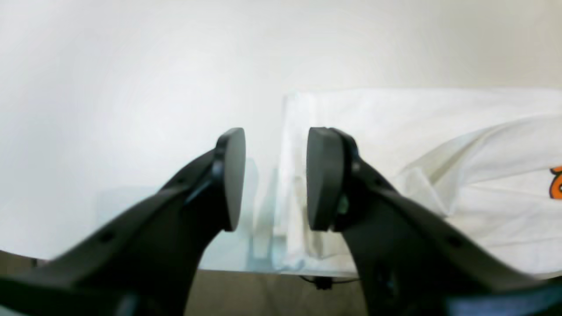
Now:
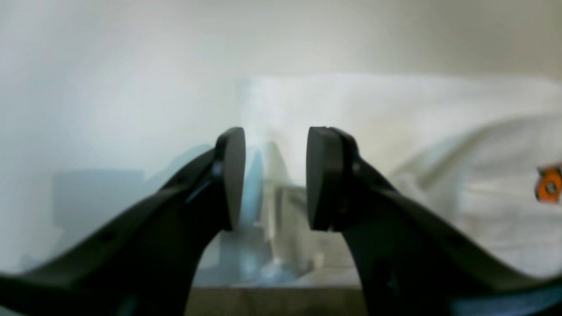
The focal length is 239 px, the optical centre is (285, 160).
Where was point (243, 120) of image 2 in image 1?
[274, 129]
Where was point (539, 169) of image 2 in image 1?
[551, 168]
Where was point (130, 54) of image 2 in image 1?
[188, 80]
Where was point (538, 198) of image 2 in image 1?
[551, 195]
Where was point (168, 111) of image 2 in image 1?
[216, 123]
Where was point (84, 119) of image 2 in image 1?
[153, 131]
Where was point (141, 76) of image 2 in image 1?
[196, 96]
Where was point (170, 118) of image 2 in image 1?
[217, 129]
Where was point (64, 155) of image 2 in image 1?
[137, 159]
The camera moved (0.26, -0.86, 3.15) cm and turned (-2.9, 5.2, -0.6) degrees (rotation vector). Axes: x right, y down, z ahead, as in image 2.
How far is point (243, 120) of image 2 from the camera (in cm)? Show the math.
In image 1: (274, 129)
Lens distortion: small
Without the rotation = (274, 129) rotated by (2.9, -5.2, 0.6) degrees = (252, 116)
Disparity in x = 252 - 243 = 9 px, too small to triangulate
Estimated depth ≈ 16.2 cm
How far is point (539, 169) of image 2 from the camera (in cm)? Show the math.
In image 1: (551, 168)
Lens distortion: too large to triangulate
Estimated depth ≈ 21.1 cm
